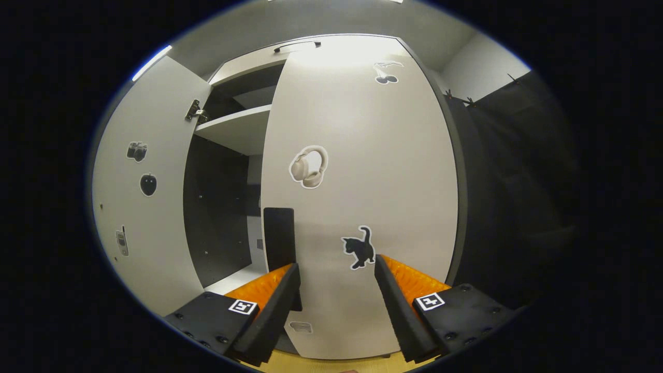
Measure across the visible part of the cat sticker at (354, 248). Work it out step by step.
Real size ≈ 3.4 cm
Edges: (343, 251), (372, 245)
Apparent size = √((372 − 343)² + (251 − 245)²) = 30 px
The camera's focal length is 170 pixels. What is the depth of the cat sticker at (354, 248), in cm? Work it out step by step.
Depth = focal length × real size / apparent size = 170 × 3.4 / 30 = 19.3 cm
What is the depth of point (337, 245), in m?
0.18
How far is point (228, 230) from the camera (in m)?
0.45
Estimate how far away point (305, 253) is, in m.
0.18
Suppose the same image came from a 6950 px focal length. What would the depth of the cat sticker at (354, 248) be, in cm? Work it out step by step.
Depth = focal length × real size / apparent size = 6950 × 3.4 / 30 = 787.7 cm
